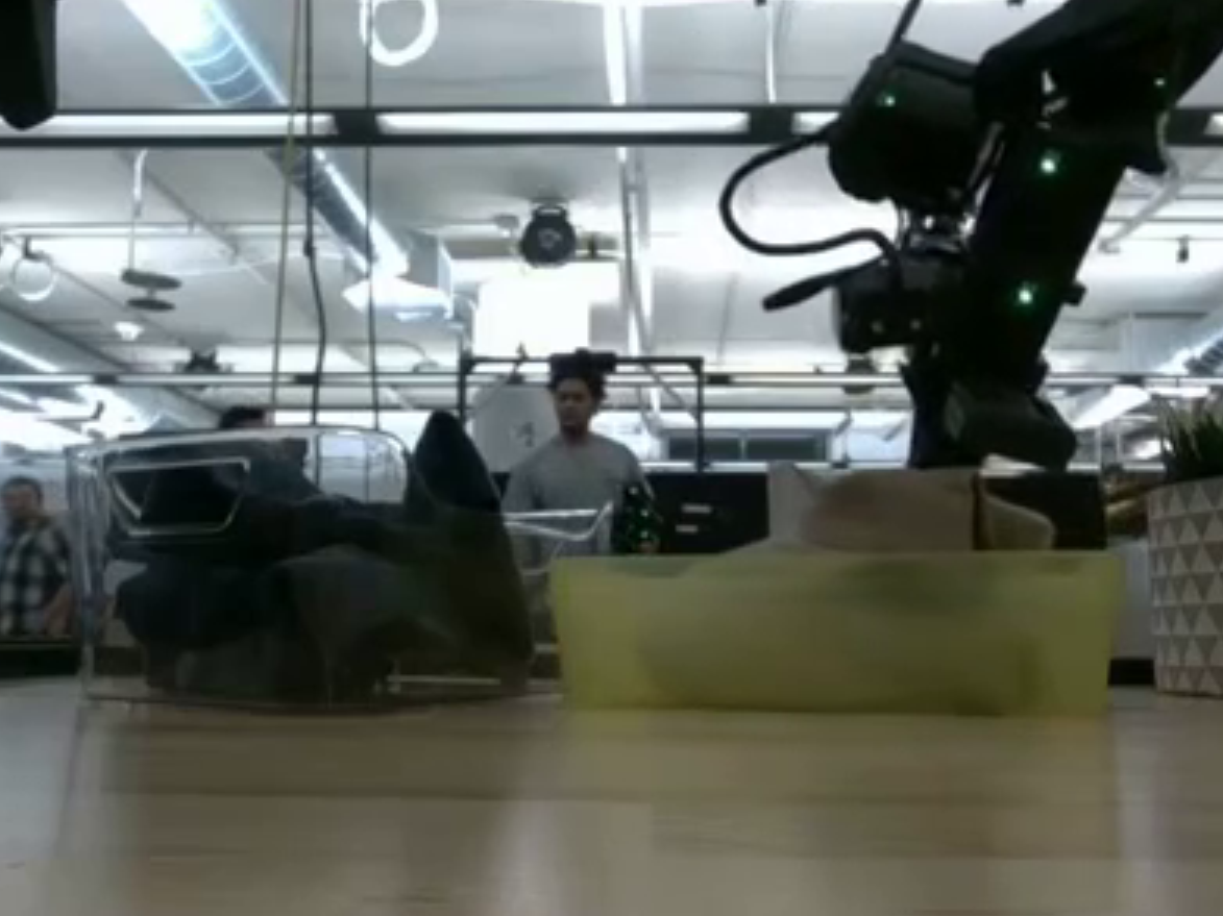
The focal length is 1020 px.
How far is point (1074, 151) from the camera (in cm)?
45.9
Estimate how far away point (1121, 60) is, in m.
0.461
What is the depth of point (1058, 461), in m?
0.463
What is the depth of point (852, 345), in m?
0.512
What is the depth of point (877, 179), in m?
0.520
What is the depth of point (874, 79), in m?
0.501
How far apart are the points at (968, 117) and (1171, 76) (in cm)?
9.3
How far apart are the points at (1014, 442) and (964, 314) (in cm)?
7.6
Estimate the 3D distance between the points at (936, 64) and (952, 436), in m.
0.195
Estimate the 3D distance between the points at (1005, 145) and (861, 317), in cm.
10.4
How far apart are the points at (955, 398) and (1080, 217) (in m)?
0.104
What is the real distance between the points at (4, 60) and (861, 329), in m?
0.354
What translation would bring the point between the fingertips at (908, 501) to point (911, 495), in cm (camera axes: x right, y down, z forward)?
-0.1, -0.3, -0.9
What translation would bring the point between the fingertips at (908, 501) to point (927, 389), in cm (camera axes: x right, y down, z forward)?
0.3, -6.1, -2.7
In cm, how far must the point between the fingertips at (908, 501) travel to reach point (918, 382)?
7.0
